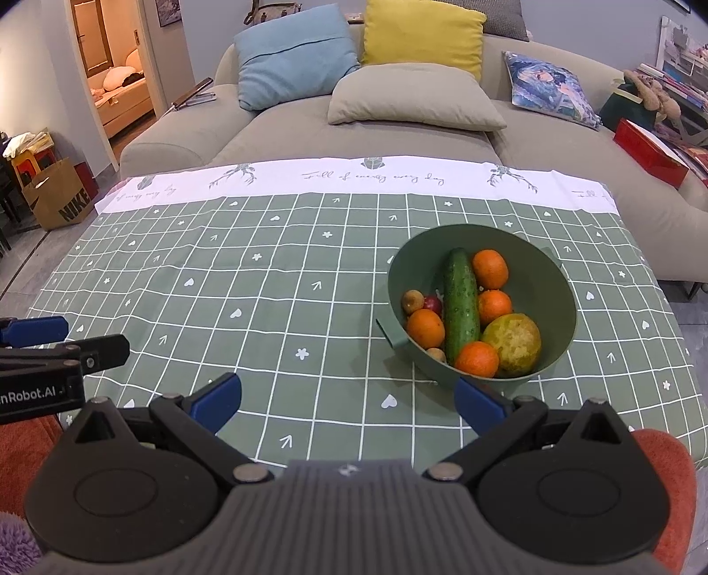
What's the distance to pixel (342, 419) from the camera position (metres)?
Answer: 0.299
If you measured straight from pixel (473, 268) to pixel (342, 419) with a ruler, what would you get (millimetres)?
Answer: 213
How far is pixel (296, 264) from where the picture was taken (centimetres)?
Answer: 44.0
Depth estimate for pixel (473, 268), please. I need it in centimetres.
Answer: 35.0
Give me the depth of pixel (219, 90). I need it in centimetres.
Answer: 97.0
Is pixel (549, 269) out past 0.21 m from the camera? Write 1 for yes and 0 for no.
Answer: 1
